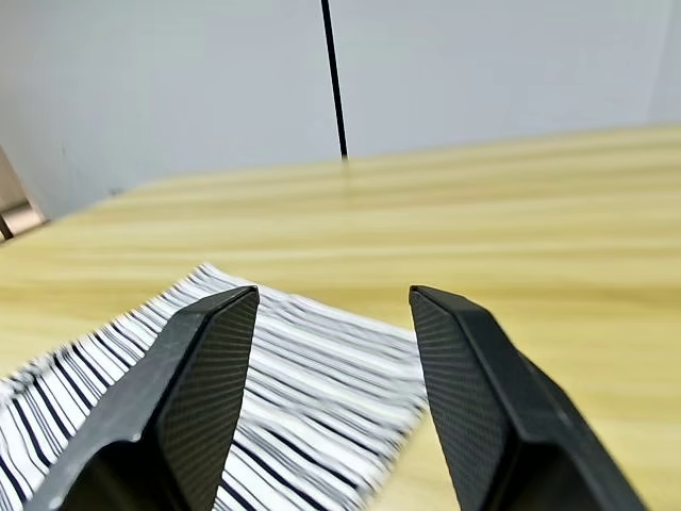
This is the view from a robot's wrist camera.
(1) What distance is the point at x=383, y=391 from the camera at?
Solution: 8.1 in
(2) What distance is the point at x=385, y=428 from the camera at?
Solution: 7.3 in
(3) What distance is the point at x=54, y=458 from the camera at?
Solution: 8.1 in
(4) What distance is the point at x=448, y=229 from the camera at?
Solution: 15.5 in
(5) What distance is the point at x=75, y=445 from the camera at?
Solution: 2.0 in
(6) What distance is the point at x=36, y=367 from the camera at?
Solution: 11.4 in
